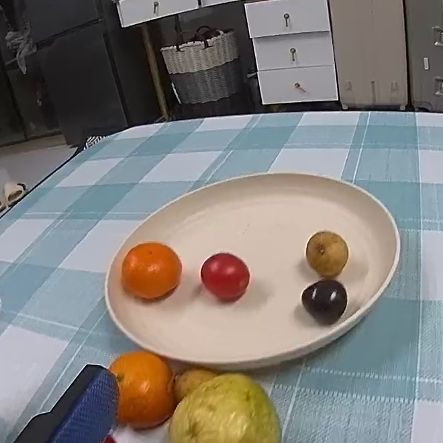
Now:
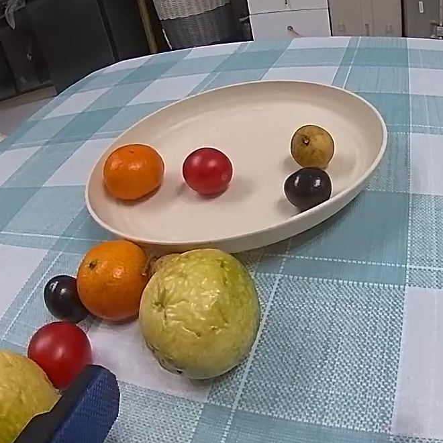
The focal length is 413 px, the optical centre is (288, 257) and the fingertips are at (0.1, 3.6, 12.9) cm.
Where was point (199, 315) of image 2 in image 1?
out of view
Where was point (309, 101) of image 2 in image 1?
[323, 197]
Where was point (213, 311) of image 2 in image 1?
out of view
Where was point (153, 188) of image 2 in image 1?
[171, 288]
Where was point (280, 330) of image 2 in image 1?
out of view
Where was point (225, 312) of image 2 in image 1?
out of view
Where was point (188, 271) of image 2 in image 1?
[216, 404]
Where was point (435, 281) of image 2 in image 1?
[442, 394]
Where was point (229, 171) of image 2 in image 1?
[246, 278]
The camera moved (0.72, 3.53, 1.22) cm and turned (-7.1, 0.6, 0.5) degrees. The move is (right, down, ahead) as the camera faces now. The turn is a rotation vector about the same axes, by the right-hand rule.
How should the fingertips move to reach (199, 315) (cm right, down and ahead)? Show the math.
In image 1: out of view, so can't triangulate
Depth: about 14.6 cm
Right of the camera = (x - centre x) * depth / focal length = (199 - 288) * 14.6 / 413 = -3.1 cm
Down from the camera = (y - centre y) * depth / focal length = (315 - 257) * 14.6 / 413 = 2.1 cm
Offset = (right, down, depth) - fingertips = (-3.1, 2.1, 14.6) - (0.1, 3.6, 12.9) = (-3.2, -1.5, 1.7) cm
Between the fingers? no
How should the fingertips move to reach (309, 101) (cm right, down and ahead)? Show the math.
In image 1: (323, 197)
Lens distortion: too large to triangulate
Depth: about 32.9 cm
Right of the camera: about 1.8 cm
Down from the camera: about -13.1 cm
Offset = (right, down, depth) - fingertips = (1.8, -13.1, 32.9) - (0.1, 3.6, 12.9) = (1.7, -16.7, 20.0) cm
Between the fingers? no
